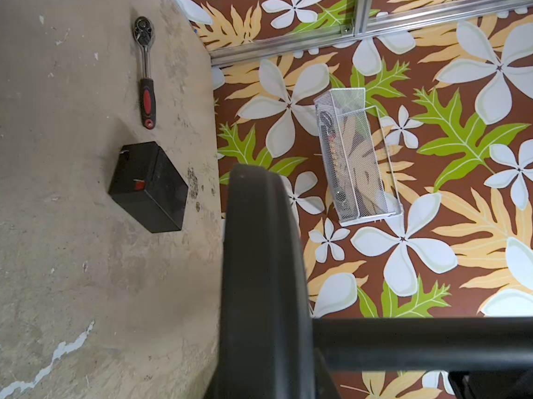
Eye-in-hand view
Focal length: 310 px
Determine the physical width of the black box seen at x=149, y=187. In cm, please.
About 7.9 cm.

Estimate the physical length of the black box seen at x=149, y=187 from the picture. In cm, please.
About 11.0 cm.

